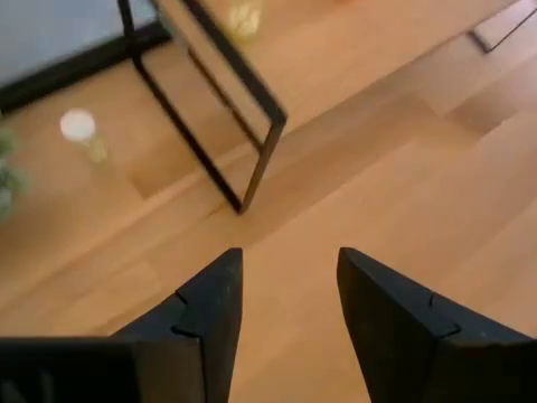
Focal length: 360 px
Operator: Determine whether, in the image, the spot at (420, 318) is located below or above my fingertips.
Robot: below
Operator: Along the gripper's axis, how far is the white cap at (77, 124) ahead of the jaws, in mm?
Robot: 209
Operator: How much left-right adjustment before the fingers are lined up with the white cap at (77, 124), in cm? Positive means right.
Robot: -15.9
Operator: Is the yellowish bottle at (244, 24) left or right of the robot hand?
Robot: left
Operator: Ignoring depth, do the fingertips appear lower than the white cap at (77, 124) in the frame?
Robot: yes
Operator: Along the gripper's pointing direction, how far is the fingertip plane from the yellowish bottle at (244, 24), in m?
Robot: 0.168
